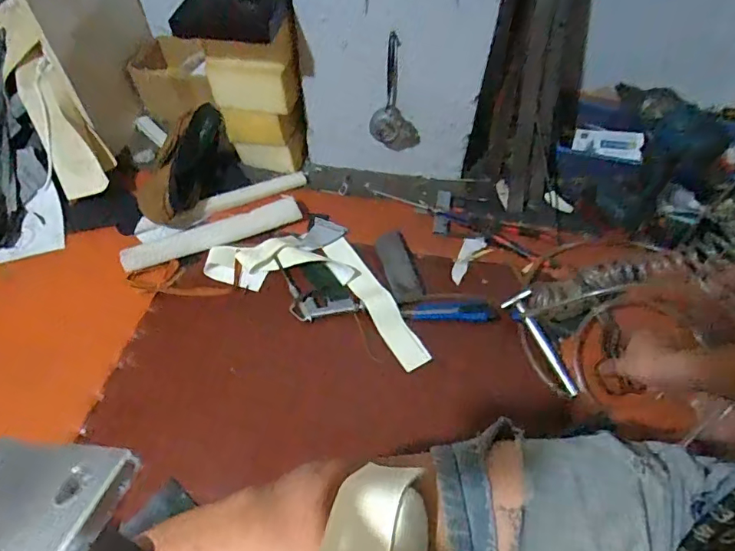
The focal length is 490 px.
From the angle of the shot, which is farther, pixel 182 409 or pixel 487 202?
pixel 487 202

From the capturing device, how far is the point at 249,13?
0.78 meters

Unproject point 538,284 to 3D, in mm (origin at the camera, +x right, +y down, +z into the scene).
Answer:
(280, 15, 831)

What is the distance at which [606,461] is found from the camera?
17.04 inches

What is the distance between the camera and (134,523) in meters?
0.60

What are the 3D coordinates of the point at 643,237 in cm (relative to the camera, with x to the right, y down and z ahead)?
(54.6, -7.6, 102.5)

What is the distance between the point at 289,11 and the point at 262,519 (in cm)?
76.1

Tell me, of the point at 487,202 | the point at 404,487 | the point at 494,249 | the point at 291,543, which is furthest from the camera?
the point at 487,202

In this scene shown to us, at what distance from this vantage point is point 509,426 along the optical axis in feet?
1.67

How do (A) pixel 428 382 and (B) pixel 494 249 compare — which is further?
(B) pixel 494 249

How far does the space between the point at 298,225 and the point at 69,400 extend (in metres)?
0.50

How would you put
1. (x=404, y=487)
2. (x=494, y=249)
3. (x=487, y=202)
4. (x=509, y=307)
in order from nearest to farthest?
(x=404, y=487)
(x=509, y=307)
(x=494, y=249)
(x=487, y=202)

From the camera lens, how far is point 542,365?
2.554 ft

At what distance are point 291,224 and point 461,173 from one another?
1.210 feet

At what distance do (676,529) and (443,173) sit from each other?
76.8 centimetres

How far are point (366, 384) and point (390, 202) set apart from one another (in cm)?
41.3

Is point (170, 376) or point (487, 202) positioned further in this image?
point (487, 202)

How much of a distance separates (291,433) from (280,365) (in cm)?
10.9

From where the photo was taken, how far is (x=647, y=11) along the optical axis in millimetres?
1143

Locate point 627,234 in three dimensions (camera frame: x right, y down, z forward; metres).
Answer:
(0.492, -0.079, 0.977)

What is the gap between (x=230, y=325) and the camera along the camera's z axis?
819mm

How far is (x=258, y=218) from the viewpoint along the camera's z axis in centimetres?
93.5

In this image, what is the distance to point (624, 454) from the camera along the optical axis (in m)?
0.44
